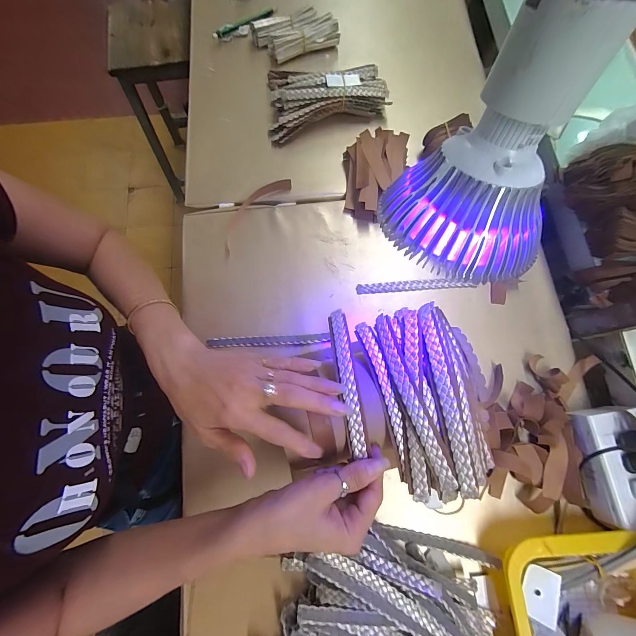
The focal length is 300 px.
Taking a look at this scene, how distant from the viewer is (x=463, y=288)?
0.419 metres

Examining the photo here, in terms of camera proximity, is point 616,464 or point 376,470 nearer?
point 376,470

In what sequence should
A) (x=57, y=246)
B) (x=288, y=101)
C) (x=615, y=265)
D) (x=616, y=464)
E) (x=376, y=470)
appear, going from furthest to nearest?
(x=288, y=101), (x=615, y=265), (x=616, y=464), (x=57, y=246), (x=376, y=470)

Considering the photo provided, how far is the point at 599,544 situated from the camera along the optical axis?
12.09 inches

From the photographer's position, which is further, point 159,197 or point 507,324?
point 159,197

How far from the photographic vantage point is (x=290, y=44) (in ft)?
1.658

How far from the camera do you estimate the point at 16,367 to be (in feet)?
0.998

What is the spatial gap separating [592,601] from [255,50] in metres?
0.917

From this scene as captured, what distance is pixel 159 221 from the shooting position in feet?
3.899

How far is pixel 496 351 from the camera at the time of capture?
1.312ft

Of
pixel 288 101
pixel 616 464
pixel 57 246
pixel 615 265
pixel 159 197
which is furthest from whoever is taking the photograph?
pixel 159 197

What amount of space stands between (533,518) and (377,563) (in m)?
0.197

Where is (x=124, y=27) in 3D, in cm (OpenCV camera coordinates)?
(-52.2, -78.3, 79.8)

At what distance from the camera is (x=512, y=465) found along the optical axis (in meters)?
0.338

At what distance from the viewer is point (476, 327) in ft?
1.338

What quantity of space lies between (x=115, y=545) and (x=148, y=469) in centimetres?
12.7

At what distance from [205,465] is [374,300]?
0.303 metres

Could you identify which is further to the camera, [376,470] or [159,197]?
[159,197]

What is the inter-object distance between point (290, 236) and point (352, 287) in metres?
0.121

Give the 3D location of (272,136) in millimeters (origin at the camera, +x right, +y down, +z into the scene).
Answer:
(-74, -298, 486)

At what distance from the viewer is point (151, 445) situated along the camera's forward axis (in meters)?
0.402

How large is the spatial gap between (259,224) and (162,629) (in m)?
0.851

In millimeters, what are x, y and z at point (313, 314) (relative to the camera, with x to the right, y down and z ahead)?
(-7, -5, 411)
